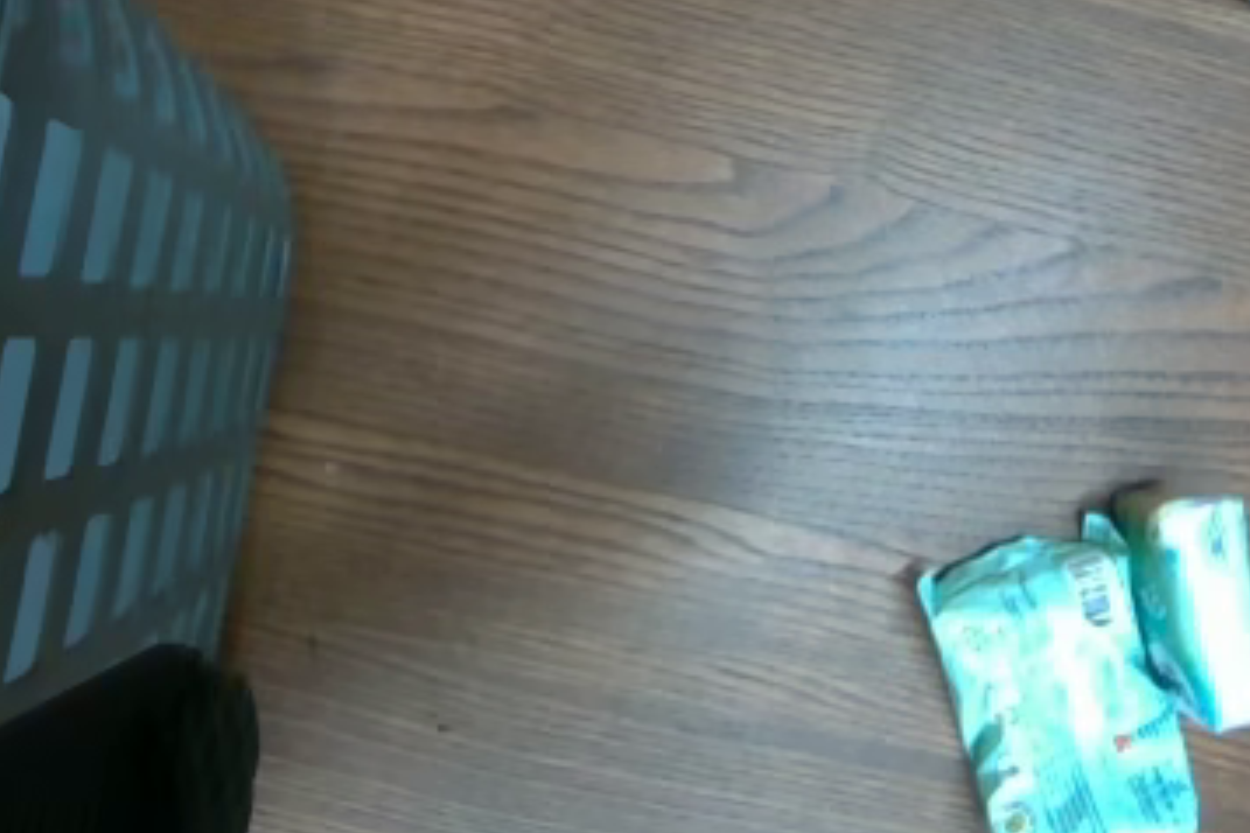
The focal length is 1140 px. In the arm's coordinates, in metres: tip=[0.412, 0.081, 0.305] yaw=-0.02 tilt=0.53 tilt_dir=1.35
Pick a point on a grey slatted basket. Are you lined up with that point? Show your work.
Grey slatted basket: pixel (68, 323)
Spot straight below the gripper: (674, 460)
Gap right in the image: about -0.114 m
Gap up in the image: about 0.037 m
Image right, in the arm's axes = (cos(yaw), sin(yaw)) = (cos(-0.02), sin(-0.02)) = (1.000, -0.020)
Image up, in the arm's axes = (-sin(yaw), cos(yaw)) = (0.020, 1.000)
Move = gap right * image right + gap up * image up = -0.114 * (1.000, -0.020) + 0.037 * (0.020, 1.000) = (-0.113, 0.039) m
Goal = tip + move = (0.412, 0.081) + (-0.113, 0.039) = (0.299, 0.120) m
Length of the move = sqrt((-0.113)^2 + 0.039^2) = 0.120 m
Lined up (within 0.02 m)? 0.120 >= 0.02, so no
